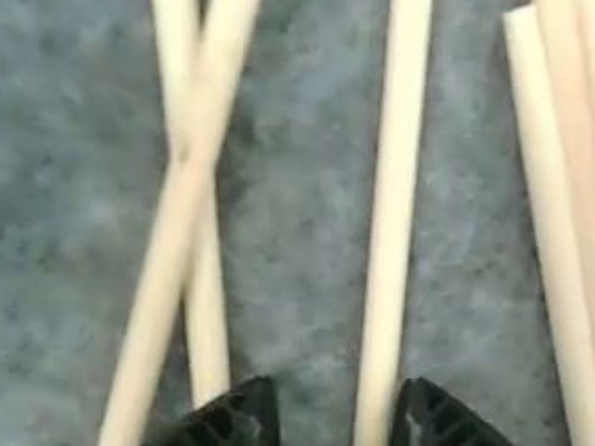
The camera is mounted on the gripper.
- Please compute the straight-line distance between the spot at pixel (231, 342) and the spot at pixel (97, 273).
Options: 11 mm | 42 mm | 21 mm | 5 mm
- 21 mm
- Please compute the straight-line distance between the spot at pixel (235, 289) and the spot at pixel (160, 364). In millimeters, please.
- 15 mm
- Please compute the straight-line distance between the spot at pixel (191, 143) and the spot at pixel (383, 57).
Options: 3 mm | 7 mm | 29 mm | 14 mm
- 29 mm
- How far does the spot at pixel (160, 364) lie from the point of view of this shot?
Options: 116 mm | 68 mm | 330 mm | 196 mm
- 116 mm
